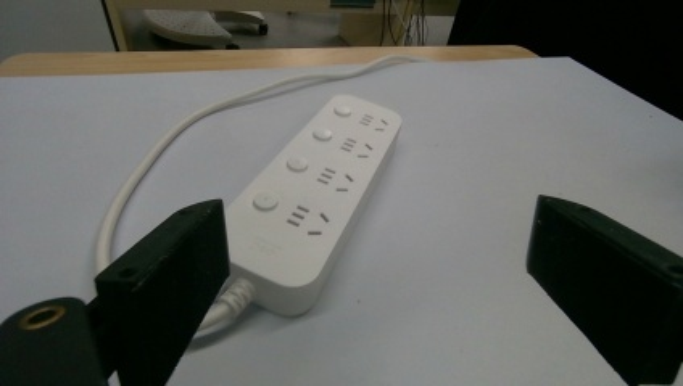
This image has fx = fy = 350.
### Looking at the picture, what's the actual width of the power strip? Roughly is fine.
I'd say 7 centimeters.

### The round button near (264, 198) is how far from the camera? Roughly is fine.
That's 21 centimeters.

